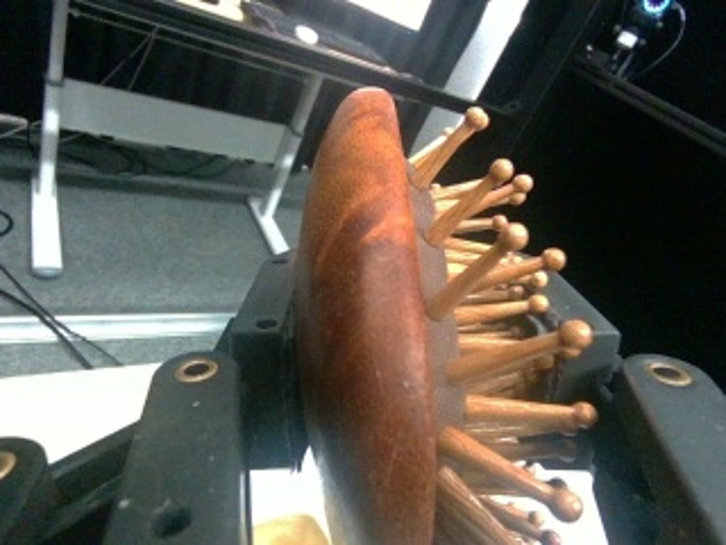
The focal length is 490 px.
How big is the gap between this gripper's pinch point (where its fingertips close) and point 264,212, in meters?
1.782

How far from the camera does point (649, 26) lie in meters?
1.188

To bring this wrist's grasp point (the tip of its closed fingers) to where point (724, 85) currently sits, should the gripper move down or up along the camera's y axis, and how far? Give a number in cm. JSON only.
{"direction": "up", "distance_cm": 40.5}

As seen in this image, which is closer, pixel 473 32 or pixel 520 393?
pixel 520 393

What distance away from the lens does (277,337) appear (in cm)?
8.0

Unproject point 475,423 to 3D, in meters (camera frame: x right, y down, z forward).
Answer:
(0.018, 0.024, 0.079)

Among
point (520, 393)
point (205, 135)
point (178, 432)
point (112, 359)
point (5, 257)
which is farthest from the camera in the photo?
point (205, 135)

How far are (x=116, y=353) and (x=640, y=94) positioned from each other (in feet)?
4.597

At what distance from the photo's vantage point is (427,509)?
0.062 metres

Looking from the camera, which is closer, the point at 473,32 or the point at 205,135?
the point at 205,135

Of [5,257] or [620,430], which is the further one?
[5,257]

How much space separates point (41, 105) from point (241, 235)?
0.695 meters

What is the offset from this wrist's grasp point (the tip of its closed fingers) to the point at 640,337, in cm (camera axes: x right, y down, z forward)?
(63.6, 14.3, 103.3)

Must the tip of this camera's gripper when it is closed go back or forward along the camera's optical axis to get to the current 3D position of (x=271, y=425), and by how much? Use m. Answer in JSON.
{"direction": "back", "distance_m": 0.034}

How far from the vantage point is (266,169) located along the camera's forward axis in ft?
7.269

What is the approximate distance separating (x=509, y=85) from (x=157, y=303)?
114.0 centimetres

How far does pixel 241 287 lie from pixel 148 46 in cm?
75.9

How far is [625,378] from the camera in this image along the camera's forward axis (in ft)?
0.235

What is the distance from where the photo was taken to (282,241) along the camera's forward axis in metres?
1.771

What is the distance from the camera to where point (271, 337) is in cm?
8.0

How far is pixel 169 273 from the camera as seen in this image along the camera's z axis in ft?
4.774

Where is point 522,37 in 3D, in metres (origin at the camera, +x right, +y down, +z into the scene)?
(0.419, -0.618, 1.295)

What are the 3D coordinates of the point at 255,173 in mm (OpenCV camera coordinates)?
(-472, -430, 2140)

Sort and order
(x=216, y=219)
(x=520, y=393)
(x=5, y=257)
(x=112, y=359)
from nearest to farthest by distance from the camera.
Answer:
1. (x=520, y=393)
2. (x=112, y=359)
3. (x=5, y=257)
4. (x=216, y=219)

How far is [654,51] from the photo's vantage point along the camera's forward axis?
117.4cm

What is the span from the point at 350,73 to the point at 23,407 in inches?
37.65

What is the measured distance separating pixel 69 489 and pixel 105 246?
5.119 feet
